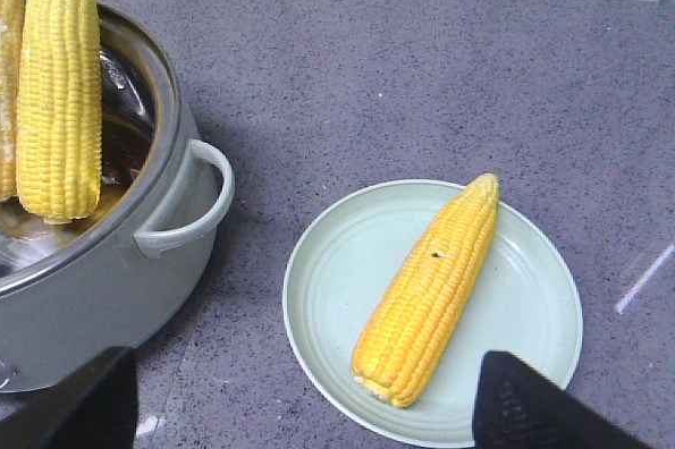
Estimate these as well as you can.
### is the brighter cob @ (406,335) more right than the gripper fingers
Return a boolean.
True

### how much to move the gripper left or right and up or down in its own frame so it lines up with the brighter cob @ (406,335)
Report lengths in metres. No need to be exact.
Right by 0.06 metres and down by 0.10 metres.

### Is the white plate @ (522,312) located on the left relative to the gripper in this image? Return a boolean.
False

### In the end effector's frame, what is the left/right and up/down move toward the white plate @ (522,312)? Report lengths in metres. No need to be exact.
Right by 0.15 metres and down by 0.11 metres.

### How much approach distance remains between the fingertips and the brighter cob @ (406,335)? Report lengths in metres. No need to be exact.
0.20 metres.

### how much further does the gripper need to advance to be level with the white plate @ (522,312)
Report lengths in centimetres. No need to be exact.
25 centimetres.

